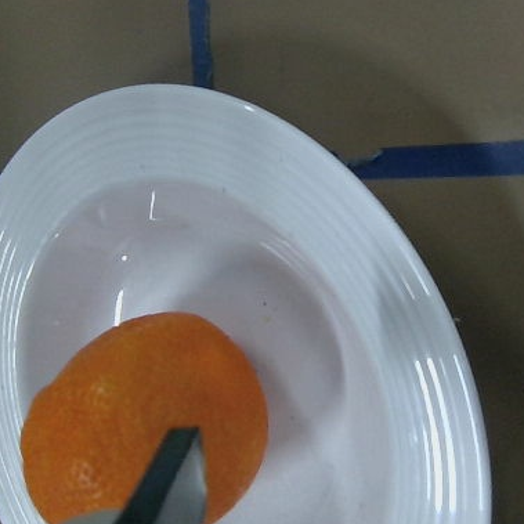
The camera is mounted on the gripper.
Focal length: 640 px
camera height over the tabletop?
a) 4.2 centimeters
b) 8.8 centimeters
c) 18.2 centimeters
c)
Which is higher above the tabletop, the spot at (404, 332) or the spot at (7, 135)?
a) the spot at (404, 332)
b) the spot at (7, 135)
a)
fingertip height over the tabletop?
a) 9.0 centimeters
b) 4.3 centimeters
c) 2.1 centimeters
b)
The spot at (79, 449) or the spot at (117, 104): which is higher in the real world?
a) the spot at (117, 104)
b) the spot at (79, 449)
b)
